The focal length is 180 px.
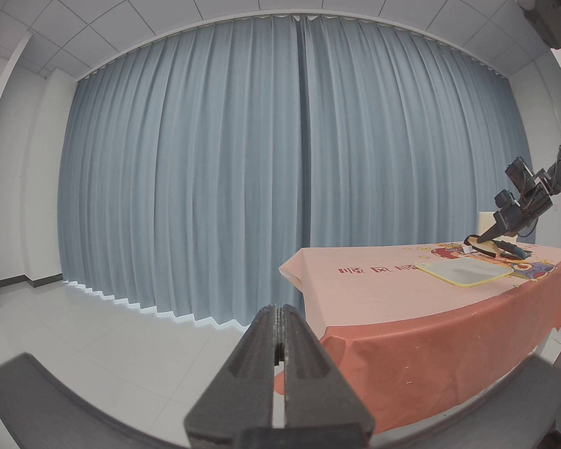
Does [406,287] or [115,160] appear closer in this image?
[406,287]

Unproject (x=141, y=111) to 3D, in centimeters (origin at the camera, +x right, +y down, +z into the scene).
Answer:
(-126.8, -102.0, 123.5)

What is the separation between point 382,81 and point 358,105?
36.9cm

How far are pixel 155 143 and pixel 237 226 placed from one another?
101.3cm

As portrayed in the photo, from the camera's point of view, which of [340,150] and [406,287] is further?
[340,150]

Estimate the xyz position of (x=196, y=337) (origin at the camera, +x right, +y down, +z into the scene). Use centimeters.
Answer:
(-61.5, 85.3, 118.0)

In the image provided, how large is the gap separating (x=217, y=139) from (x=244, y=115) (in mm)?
269

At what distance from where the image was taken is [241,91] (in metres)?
1.209

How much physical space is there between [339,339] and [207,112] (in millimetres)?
1626

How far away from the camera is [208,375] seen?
2.750 feet

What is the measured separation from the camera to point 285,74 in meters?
1.188

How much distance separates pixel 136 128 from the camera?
1.263 m

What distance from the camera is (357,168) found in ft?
4.071

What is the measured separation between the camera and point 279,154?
4.045 feet

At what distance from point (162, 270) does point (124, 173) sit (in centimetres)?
94.1

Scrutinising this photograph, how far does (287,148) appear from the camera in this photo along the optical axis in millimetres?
1229

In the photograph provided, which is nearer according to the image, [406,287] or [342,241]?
[406,287]

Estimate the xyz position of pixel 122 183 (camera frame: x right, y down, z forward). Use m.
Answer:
(-1.424, -0.350, 1.302)

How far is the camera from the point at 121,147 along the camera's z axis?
1.277 meters

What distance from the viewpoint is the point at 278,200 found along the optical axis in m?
1.257

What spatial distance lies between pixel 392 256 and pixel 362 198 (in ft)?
2.448
